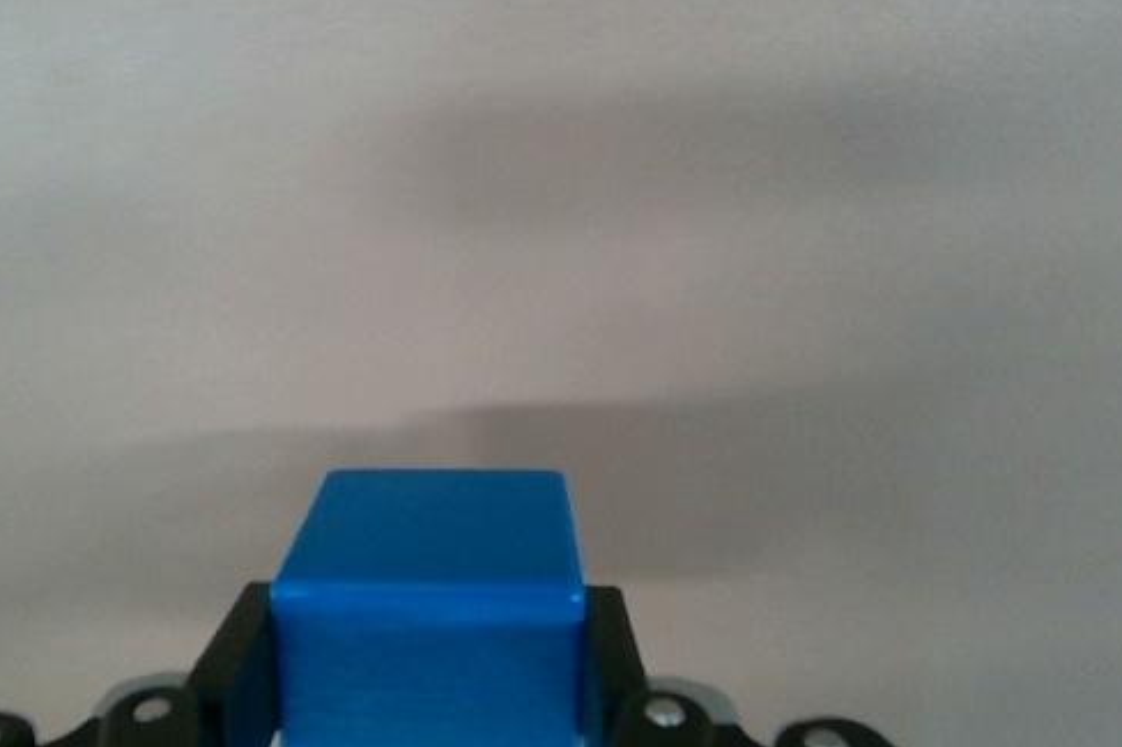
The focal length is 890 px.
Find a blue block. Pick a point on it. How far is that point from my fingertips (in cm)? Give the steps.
Where the fingertips would meet: at (439, 635), depth ≈ 16.4 cm
Blue block: at (424, 674), depth ≈ 14.0 cm
Forward = object depth - fingertip depth = 14.0 - 16.4 = -2.4 cm
Right of the fingertips ≈ -0.1 cm
Down from the fingertips ≈ -0.3 cm
Total distance = √(forward² + right² + down²) = √((-2.4)² + (-0.1)² + (-0.3)²) = 2.4 cm
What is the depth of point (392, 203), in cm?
21.7
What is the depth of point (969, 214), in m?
0.219
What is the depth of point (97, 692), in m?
0.254
